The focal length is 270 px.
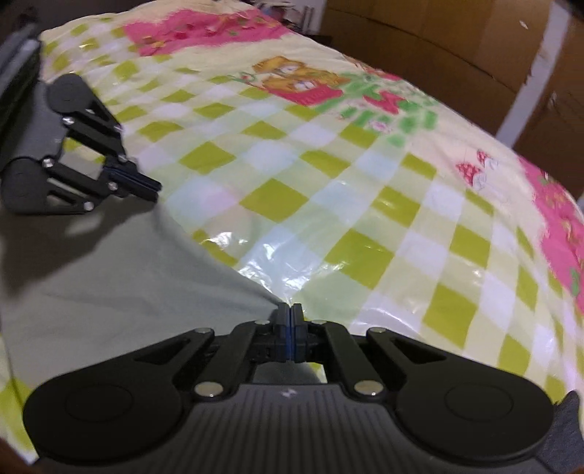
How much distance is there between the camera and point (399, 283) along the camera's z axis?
0.845 ft

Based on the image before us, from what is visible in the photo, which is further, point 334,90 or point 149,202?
point 334,90

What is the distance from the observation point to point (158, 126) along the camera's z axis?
1.144 feet

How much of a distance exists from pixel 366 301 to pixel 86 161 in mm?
366

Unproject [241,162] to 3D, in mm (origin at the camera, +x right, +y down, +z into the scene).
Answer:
(-59, -106, 328)

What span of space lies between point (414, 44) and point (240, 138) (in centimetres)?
203.1

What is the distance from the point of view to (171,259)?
209mm

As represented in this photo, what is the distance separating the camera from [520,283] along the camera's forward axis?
27.3cm

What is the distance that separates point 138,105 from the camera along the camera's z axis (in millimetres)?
396

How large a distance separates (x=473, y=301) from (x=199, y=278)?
286 mm

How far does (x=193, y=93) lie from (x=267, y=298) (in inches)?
17.95

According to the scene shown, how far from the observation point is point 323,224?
0.29 metres

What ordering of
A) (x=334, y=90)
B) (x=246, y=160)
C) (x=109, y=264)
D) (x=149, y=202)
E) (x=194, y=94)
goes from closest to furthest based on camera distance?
1. (x=109, y=264)
2. (x=149, y=202)
3. (x=246, y=160)
4. (x=194, y=94)
5. (x=334, y=90)

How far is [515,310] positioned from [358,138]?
355 mm

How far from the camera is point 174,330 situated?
0.565 feet

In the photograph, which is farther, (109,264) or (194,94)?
(194,94)

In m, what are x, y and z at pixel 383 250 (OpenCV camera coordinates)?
(0.103, 0.005, 0.283)

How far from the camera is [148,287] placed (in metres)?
0.19

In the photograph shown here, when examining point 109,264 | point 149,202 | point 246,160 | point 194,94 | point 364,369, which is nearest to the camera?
point 364,369

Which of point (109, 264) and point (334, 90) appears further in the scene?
point (334, 90)

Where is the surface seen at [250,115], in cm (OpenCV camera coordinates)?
(-6.3, -21.8, 41.4)

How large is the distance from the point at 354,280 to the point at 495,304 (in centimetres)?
18.8

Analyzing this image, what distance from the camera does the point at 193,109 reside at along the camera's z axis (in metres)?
0.40
